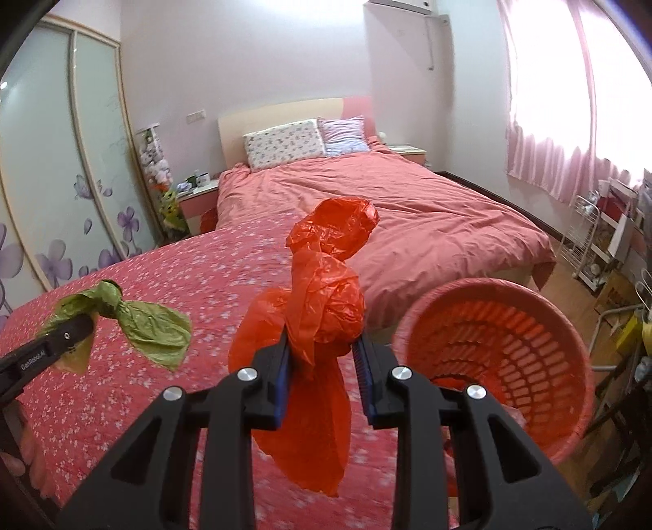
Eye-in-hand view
What's the distance from my viewpoint to the plain salmon duvet at pixel (387, 204)? Answer: 45.4 inches
what's the real distance the point at (331, 377) to the pink slatted wastebasket at pixel (509, 338) Answer: 14.6 inches
Give me the direct distance from the crumpled orange plastic bag at pixel (326, 294) to the plain salmon duvet at pixel (387, 204). Answer: 44.9 inches
The crumpled orange plastic bag at pixel (326, 294) — depth? Answer: 3.9 inches
the point at (440, 168) or the pink slatted wastebasket at pixel (509, 338) nearer to camera Answer: the pink slatted wastebasket at pixel (509, 338)
How far off is the point at (414, 69) from whoever took this picture? Answer: 80.8 inches
whats closer to the camera the point at (368, 451) or the point at (422, 163) Answer: the point at (368, 451)
